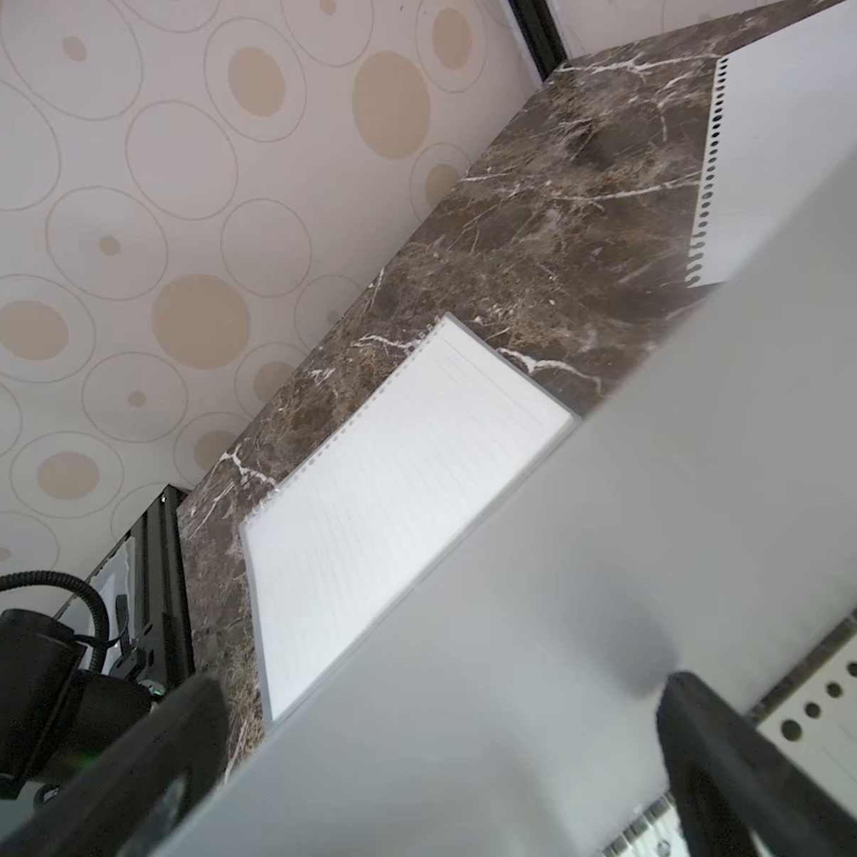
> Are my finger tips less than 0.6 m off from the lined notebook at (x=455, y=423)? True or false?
true
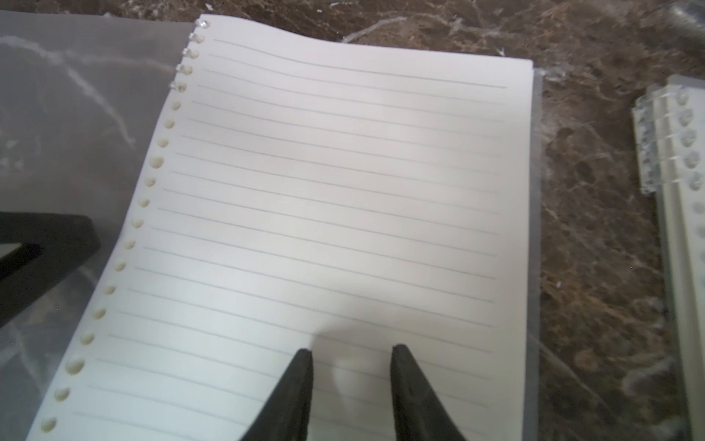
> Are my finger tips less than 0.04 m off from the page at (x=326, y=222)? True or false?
false
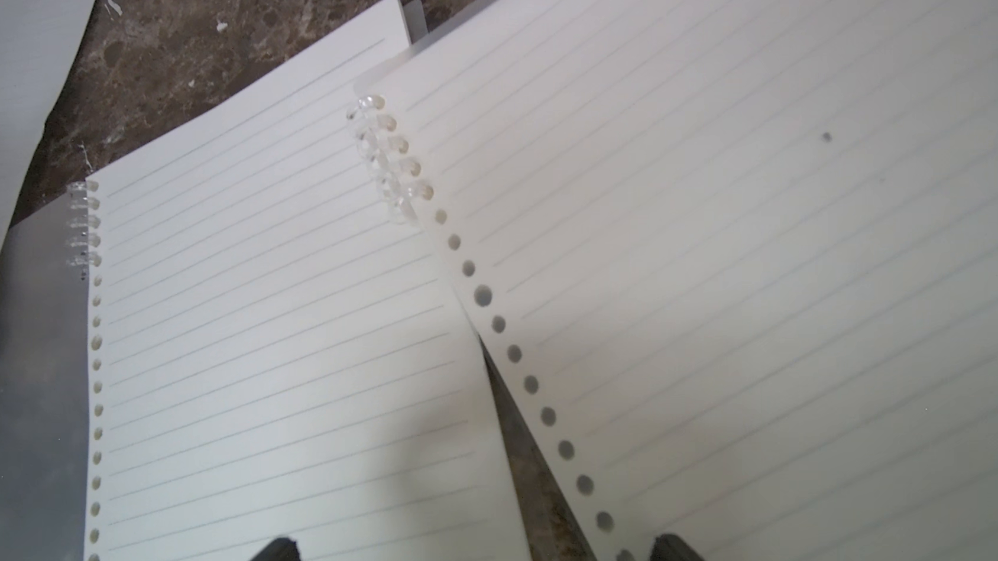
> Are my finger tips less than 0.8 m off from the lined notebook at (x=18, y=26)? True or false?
true
